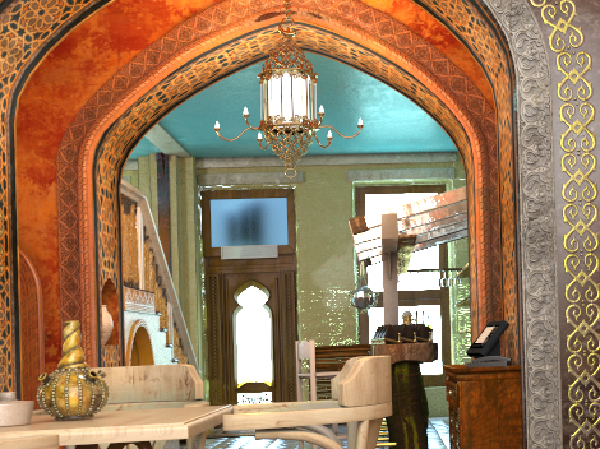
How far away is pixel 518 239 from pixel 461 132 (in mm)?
3808

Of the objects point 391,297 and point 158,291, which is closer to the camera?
point 391,297

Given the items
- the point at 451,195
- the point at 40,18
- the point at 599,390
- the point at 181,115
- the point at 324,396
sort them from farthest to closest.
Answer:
the point at 324,396, the point at 181,115, the point at 451,195, the point at 40,18, the point at 599,390

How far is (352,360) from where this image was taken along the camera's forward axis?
4.19m

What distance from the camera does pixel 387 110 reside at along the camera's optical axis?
49.6ft

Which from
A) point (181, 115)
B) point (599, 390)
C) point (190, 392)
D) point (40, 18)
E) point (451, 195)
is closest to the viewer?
point (190, 392)

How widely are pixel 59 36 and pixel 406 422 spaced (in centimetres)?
555

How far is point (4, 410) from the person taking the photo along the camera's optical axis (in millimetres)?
3685

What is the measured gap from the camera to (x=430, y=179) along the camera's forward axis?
60.2ft

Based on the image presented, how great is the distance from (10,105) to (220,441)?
784cm

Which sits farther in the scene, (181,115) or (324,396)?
(324,396)

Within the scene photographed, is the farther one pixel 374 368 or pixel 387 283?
pixel 387 283

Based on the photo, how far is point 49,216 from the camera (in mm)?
10789

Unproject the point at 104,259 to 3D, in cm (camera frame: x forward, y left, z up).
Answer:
(1109, 183, -36)

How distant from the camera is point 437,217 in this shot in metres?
13.0

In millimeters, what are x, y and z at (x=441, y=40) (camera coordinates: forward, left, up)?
(10693, -1336, 1781)

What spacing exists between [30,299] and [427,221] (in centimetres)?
464

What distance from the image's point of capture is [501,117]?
815 cm

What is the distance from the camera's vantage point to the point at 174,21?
35.7ft

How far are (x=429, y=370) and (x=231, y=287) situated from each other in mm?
3583

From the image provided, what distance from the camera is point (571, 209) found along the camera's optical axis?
7235 millimetres

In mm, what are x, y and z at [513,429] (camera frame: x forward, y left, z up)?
(7187, -1450, -1384)

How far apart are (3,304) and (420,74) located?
4.44 metres
